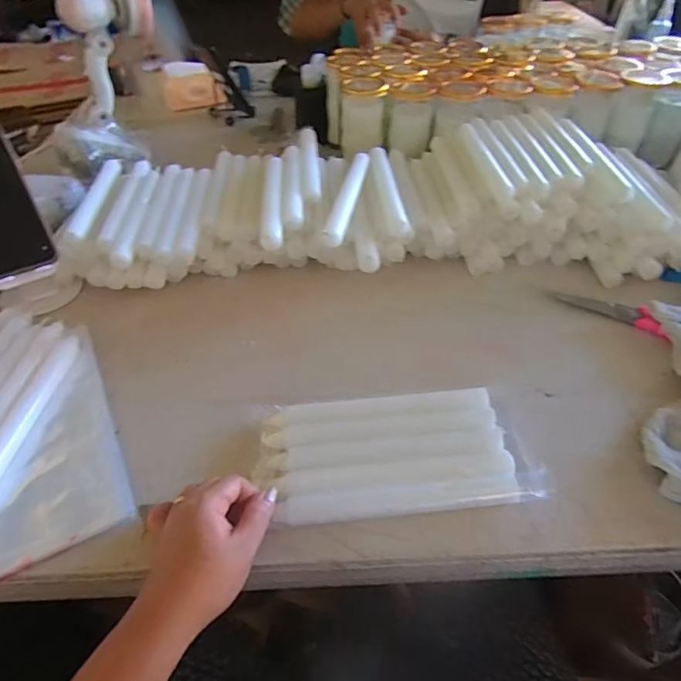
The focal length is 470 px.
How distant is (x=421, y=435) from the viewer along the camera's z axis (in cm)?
41.1

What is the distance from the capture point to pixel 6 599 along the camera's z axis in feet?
1.199

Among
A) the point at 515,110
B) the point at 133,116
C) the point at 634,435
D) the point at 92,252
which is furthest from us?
the point at 133,116

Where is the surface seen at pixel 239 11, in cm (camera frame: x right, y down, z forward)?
(-38.3, -125.3, 179.5)

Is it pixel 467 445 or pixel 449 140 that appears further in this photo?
pixel 449 140

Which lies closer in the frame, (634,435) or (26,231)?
(634,435)

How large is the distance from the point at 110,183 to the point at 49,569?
1.647ft

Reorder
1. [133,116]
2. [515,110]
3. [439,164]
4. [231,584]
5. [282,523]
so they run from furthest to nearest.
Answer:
[133,116] → [515,110] → [439,164] → [282,523] → [231,584]

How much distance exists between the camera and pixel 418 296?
602 mm

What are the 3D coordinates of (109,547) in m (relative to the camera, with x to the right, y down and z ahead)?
(-0.183, 0.164, 0.374)

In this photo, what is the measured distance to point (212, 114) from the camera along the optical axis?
1.046 meters

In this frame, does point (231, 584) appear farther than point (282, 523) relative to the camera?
No

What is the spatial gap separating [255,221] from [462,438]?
35.5cm

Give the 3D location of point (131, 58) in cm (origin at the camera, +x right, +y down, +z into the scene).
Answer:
(-50.3, -68.0, 113.6)

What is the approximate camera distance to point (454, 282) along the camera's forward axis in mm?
611

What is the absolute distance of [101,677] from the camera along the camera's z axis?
0.278m

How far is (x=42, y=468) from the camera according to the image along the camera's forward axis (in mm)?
415

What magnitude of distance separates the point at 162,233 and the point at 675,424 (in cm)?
57.2

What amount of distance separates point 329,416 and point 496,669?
284 millimetres

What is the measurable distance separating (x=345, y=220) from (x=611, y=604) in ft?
2.553

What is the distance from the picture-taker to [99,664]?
0.283m

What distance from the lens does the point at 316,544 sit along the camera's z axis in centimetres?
36.8

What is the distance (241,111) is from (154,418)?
2.722 feet
